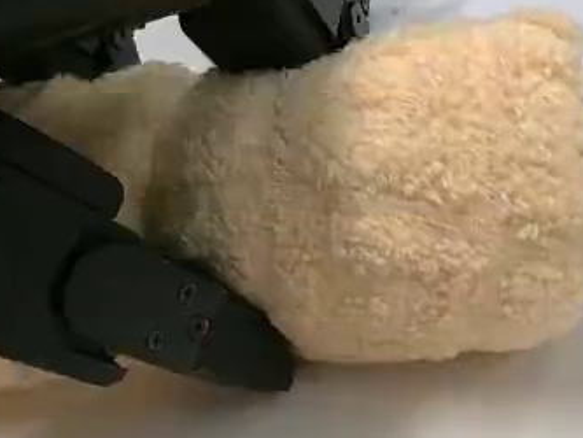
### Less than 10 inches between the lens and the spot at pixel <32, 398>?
Yep

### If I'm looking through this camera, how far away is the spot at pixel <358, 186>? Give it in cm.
It's about 10.9 centimetres away.

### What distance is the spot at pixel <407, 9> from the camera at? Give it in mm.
Roughly 310 millimetres from the viewpoint.

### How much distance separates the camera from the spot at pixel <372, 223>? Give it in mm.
109 millimetres or so.

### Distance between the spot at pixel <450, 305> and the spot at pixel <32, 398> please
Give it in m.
Just about 0.100 metres.

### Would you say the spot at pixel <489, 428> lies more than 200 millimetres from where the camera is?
Nope

